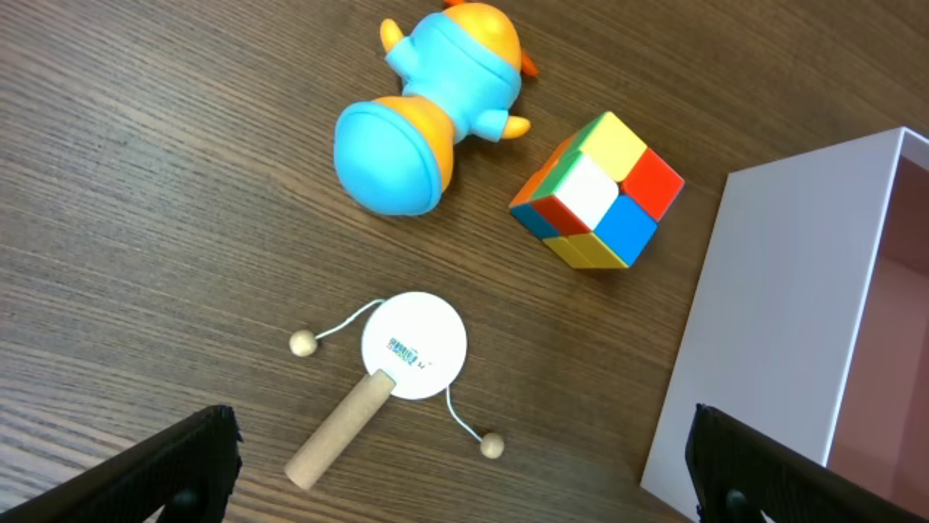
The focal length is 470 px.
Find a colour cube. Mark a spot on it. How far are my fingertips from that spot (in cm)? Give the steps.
Where the fingertips would meet: pixel (460, 429), depth ≈ 9.5 cm
Colour cube: pixel (591, 204), depth ≈ 20.2 cm
Ahead = object depth - fingertip depth = 20.2 - 9.5 = 10.7 cm
Right of the fingertips ≈ 5.5 cm
Down from the fingertips ≈ -5.9 cm
Total distance = √(ahead² + right² + down²) = √(10.7² + 5.5² + (-5.9)²) = 13.4 cm
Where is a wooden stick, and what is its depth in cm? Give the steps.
Pixel: (369, 394)
Opposite edges: (293, 481), (385, 375)
Apparent size = √((385 - 293)² + (481 - 375)²) = 140 px
True size ≈ 5.7 cm
Distance = focal length · true size / apparent size = 470 · 5.7 / 140 = 19.1 cm
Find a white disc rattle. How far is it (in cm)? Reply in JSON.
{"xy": [414, 339], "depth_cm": 22.1}
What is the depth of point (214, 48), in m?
0.212
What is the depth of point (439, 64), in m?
0.199
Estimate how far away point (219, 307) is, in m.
0.209
